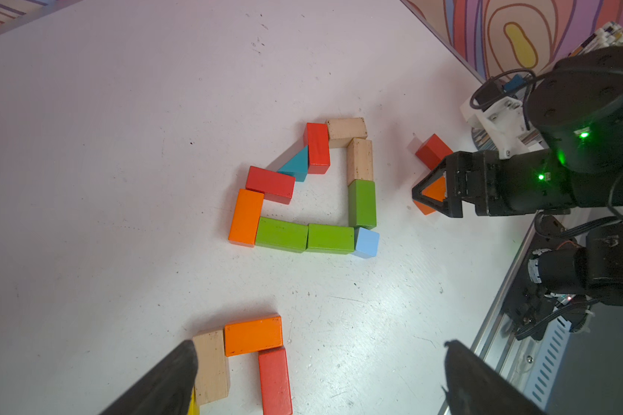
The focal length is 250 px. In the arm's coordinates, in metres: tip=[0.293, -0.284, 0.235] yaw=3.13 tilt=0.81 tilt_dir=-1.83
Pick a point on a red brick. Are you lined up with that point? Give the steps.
Red brick: pixel (433, 150)
Where the gripper would land, going straight down: (273, 318)
Offset right in the picture ~ 0.234 m
Offset up in the picture ~ 0.223 m
Picture right, in the arm's axes = (cos(yaw), sin(yaw)) = (cos(3.13), sin(3.13)) = (-1.000, 0.012)
Picture up, in the arm's axes = (-sin(yaw), cos(yaw)) = (-0.012, -1.000)
Move = offset right * picture right + offset up * picture up = 0.234 * (-1.000, 0.012) + 0.223 * (-0.012, -1.000) = (-0.237, -0.220) m
New position = tip + move = (0.293, -0.284) + (-0.237, -0.220) = (0.056, -0.504) m
Distance to move = sqrt((-0.237)**2 + (-0.220)**2) = 0.323 m
Lined up (within 0.02 m)? 0.323 >= 0.02, so no
